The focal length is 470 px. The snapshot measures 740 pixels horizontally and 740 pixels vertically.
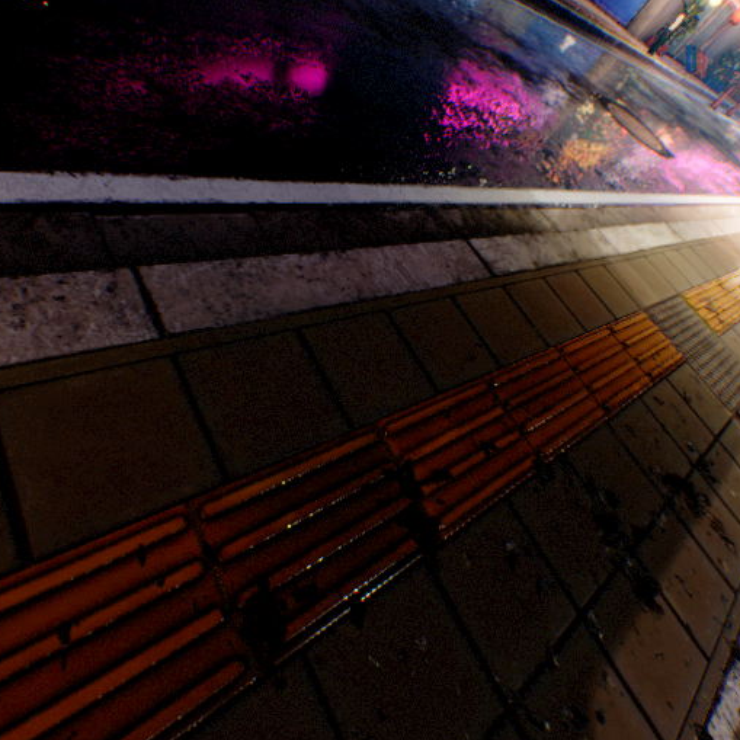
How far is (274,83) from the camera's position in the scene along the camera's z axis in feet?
7.85

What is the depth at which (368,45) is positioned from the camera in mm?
3366

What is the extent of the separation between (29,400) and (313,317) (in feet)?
2.28

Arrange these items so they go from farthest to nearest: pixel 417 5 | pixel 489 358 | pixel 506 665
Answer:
pixel 417 5 > pixel 489 358 > pixel 506 665

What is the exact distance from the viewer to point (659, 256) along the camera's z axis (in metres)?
3.20

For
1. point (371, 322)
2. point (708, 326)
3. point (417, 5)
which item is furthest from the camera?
point (417, 5)

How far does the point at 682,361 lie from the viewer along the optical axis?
7.94ft

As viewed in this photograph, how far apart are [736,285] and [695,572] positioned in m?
3.15

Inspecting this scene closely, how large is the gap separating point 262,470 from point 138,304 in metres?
0.50

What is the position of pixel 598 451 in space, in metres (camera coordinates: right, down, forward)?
(0.81, 0.28, 1.66)

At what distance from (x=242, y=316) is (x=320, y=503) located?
0.53 meters

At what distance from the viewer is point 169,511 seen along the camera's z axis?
91cm

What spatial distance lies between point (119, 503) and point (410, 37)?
457cm

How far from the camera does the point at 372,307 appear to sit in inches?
59.0

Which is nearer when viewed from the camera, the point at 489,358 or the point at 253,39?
the point at 489,358

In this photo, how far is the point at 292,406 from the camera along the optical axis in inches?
45.9

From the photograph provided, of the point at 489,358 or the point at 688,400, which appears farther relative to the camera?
the point at 688,400

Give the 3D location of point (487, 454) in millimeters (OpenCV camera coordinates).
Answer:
(345, 241, 1379)

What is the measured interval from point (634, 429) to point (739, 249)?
405 cm

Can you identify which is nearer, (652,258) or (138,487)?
(138,487)

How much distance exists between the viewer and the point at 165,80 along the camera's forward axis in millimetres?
1961

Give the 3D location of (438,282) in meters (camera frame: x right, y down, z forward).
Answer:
(0.26, -0.34, 1.75)

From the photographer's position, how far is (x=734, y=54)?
1973cm
